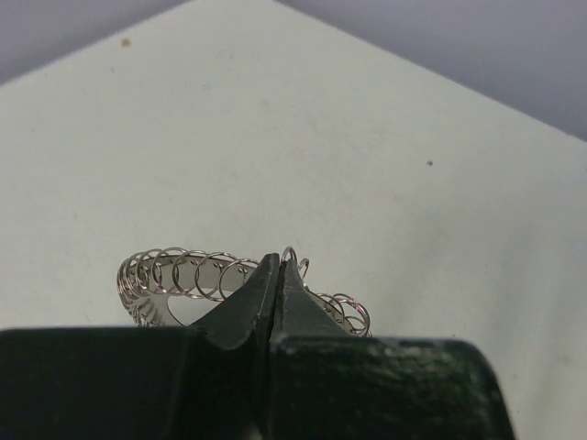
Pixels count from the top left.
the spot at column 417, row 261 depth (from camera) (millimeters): 341
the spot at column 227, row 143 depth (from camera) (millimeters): 402
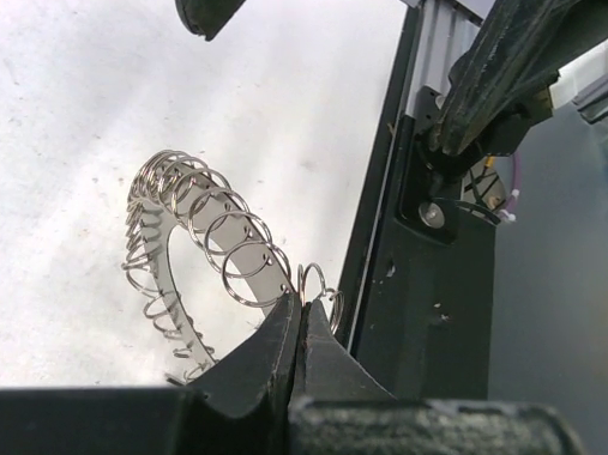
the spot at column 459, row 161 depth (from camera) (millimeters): 476
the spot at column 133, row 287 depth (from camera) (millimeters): 328
